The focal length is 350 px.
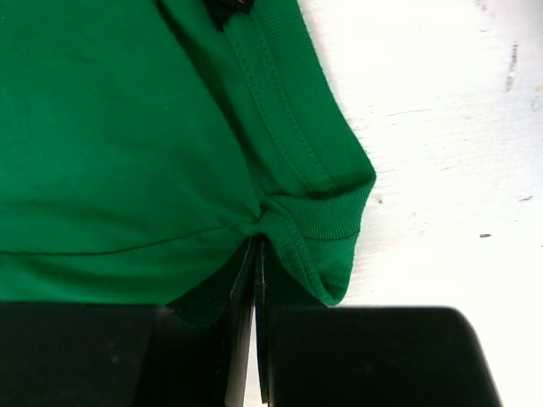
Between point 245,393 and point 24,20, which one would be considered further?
point 24,20

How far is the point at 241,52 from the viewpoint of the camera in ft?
0.38

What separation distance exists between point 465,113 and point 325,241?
72 mm

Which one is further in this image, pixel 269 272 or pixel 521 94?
pixel 521 94

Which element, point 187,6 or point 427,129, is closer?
point 187,6

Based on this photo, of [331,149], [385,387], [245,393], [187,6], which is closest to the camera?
[385,387]

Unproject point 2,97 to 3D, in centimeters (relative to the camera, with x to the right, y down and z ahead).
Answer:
(-9.4, -3.7, 12.1)

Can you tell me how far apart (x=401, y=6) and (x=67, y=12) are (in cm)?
10.7

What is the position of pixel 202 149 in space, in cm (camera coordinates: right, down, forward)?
(-2.5, -2.0, 12.9)

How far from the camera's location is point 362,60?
121 mm

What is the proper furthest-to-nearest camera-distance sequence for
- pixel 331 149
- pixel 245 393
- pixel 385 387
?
pixel 331 149 > pixel 245 393 > pixel 385 387

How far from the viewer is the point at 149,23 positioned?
0.11m

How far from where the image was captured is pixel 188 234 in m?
0.15

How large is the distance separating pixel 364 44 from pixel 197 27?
0.184ft

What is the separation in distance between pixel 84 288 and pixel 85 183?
0.05 m

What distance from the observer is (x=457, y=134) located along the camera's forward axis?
132 mm

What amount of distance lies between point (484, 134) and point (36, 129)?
167 millimetres

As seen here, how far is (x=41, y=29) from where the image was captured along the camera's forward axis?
0.368 feet

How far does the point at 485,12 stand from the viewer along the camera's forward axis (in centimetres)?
11.5

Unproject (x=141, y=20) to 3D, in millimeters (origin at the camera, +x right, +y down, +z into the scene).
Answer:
(-42, -58, 111)

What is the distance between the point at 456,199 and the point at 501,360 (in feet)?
0.35

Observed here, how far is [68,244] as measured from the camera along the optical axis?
0.15 meters

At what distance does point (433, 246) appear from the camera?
0.503ft
